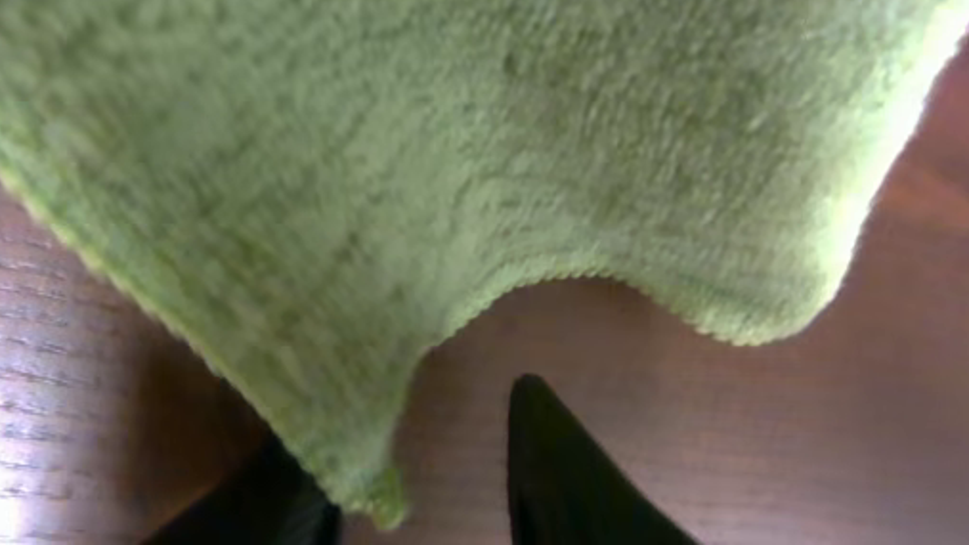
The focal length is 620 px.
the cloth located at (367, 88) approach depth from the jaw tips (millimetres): 11
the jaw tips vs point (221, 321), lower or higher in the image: lower
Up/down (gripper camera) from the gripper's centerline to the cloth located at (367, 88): up
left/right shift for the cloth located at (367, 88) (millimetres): left by 8
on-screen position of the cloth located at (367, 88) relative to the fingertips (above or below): above
